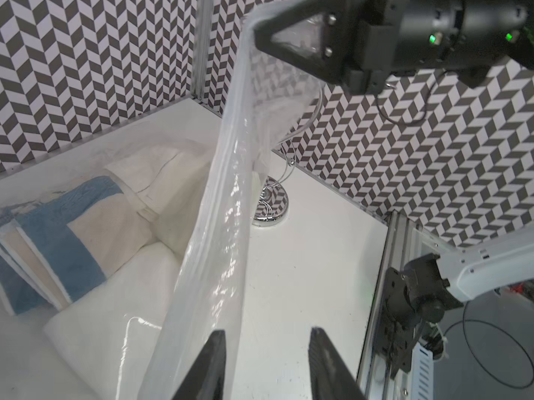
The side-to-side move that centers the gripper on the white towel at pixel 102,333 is 20.3cm to the left.
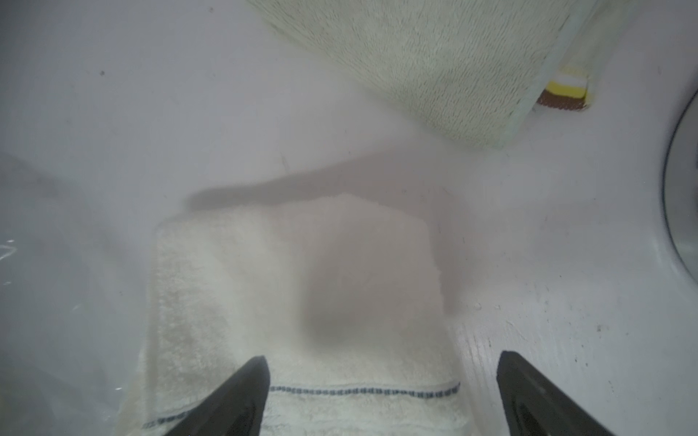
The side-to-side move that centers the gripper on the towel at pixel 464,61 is 5.2cm to the right.
